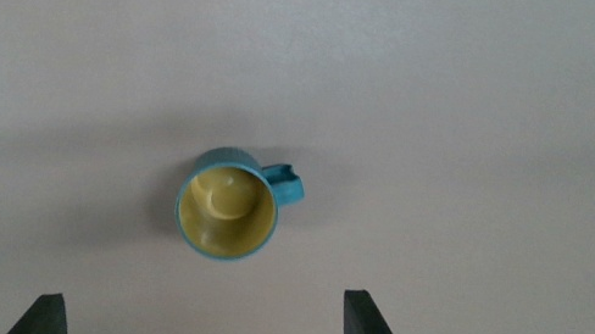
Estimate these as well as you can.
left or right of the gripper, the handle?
right
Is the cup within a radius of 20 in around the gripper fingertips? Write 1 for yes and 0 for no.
1
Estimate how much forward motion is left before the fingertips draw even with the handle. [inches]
8.9
